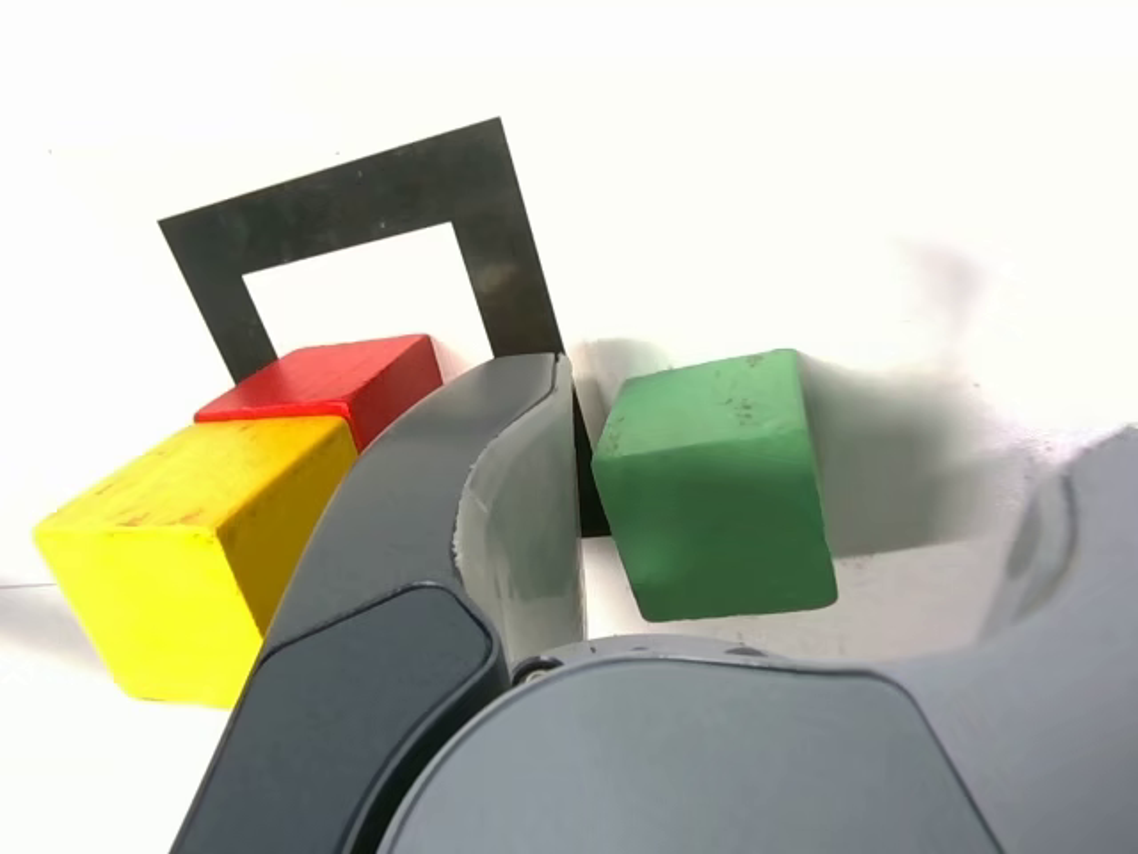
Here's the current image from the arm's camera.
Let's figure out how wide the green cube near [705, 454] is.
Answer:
roughly 1.5 inches
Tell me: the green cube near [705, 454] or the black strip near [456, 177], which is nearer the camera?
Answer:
the green cube
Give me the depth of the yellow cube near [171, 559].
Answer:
roughly 4.3 inches
